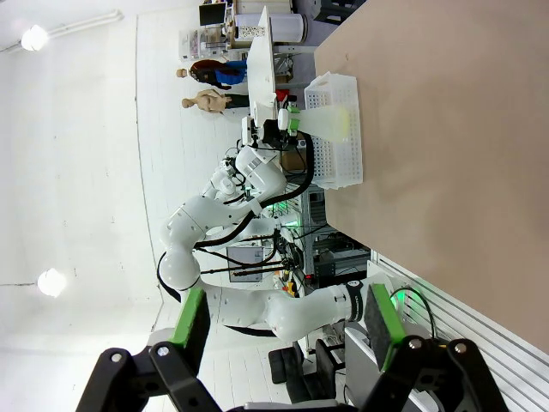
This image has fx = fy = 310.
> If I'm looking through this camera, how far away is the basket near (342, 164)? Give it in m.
~0.728 m.
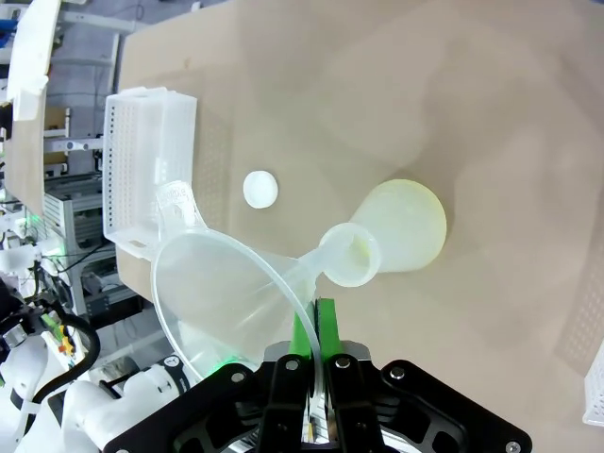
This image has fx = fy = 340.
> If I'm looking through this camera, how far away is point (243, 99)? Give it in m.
~0.472 m.
